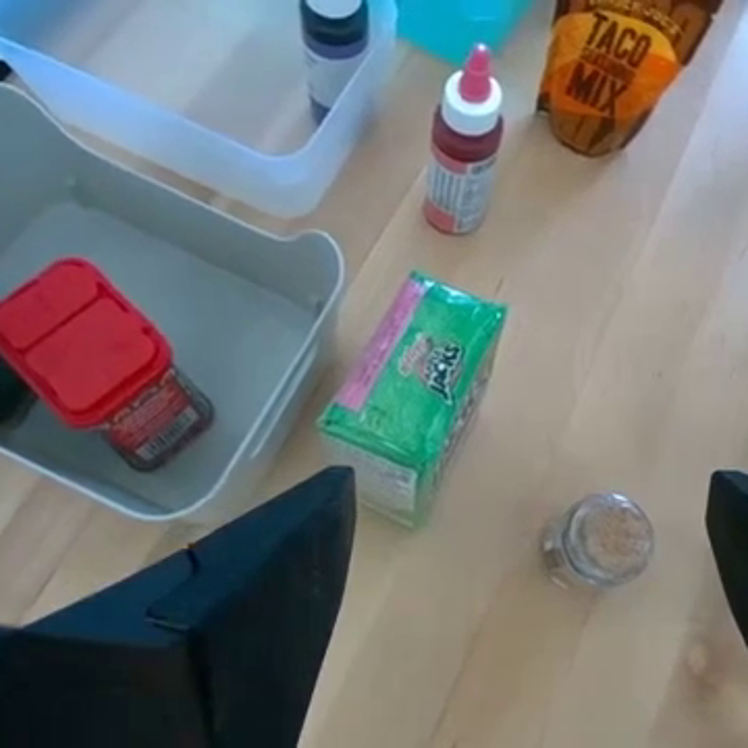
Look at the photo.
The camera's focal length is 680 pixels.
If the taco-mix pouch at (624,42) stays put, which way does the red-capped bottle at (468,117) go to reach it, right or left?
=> right
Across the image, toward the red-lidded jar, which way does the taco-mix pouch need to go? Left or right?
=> left
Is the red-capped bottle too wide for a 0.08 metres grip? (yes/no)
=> no
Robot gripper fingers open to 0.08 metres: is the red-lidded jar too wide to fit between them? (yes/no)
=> no
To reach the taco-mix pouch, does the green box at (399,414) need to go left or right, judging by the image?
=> right
